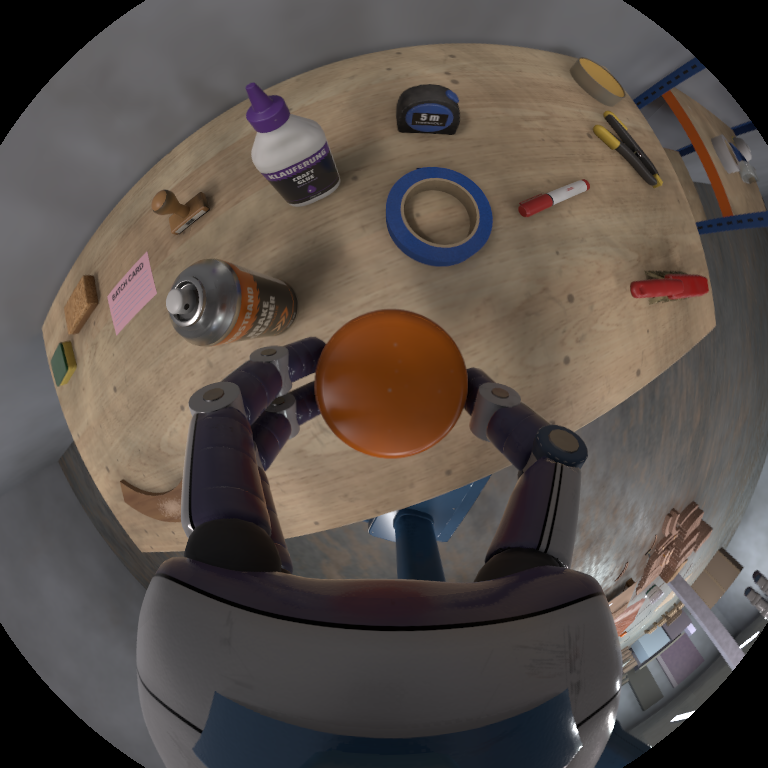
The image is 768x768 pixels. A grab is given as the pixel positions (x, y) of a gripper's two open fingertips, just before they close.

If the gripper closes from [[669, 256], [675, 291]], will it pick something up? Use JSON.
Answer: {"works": false, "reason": "finger_hits_object"}

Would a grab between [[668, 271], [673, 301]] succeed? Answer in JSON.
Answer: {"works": true}

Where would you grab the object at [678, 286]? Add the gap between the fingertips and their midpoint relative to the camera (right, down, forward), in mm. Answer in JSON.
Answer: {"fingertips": [[664, 268], [669, 305]], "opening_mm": 56, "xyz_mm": [412, -142, 222]}

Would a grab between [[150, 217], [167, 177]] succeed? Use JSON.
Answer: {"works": false, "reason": "misses"}

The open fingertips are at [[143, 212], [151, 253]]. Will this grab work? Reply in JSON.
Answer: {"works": false, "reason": "misses"}

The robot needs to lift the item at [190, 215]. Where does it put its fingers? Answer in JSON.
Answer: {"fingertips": [[167, 229], [179, 184]]}

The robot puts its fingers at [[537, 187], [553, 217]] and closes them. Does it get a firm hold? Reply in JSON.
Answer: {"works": true}

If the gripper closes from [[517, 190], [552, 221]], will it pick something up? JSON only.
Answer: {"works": true}

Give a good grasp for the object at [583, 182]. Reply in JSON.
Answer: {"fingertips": [[546, 185], [562, 210]]}

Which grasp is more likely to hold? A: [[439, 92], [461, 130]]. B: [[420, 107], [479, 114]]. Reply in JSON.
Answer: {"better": "A", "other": "finger_hits_object"}

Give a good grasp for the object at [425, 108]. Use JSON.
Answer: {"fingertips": [[391, 108], [462, 112]]}

